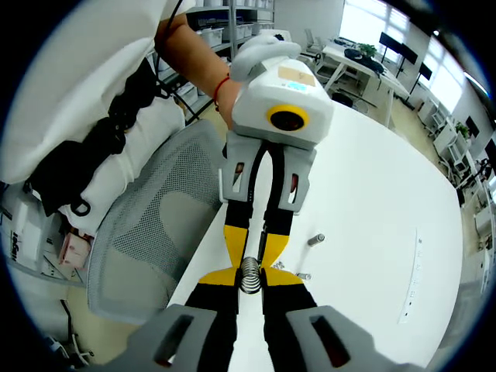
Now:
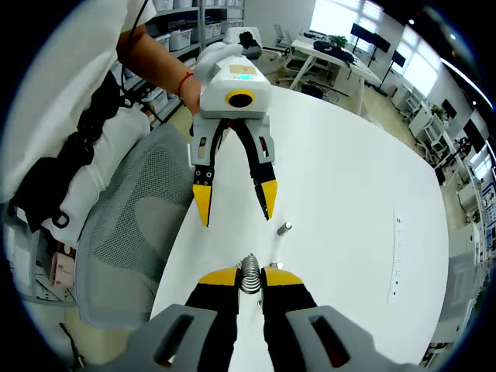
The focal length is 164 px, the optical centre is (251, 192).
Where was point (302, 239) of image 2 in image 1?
[330, 251]
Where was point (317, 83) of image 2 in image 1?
[346, 91]
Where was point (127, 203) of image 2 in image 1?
[155, 197]
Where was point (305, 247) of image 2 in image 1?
[331, 260]
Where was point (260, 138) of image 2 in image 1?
moved
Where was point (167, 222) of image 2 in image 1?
[194, 220]
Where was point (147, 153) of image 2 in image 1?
[181, 148]
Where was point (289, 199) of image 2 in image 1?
[321, 210]
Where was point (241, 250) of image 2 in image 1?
hidden
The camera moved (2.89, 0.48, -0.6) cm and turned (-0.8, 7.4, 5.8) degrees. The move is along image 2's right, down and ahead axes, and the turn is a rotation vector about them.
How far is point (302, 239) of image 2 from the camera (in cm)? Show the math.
Same point in image 1: (330, 251)
Lens distortion: too large to triangulate
Depth ≈ 33.7 cm
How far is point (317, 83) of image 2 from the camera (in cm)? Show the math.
Same point in image 1: (346, 91)
Lens distortion: too large to triangulate
Depth ≈ 210.1 cm
